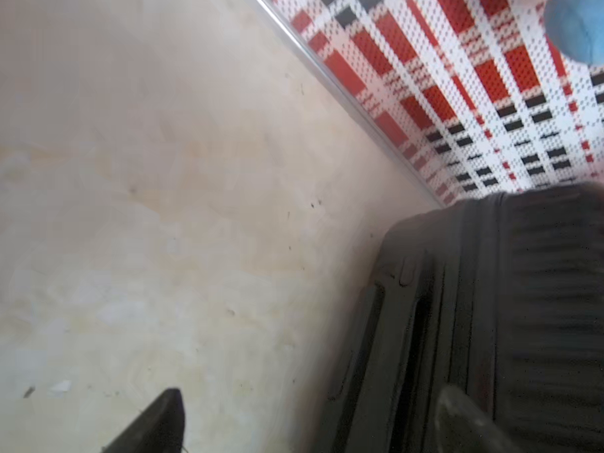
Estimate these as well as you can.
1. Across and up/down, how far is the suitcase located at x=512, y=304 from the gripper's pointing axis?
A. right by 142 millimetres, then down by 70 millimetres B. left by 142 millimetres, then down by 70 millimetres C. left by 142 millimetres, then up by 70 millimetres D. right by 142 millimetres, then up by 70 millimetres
A
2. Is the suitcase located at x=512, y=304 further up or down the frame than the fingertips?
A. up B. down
A
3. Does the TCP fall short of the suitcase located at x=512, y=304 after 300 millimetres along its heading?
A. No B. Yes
A
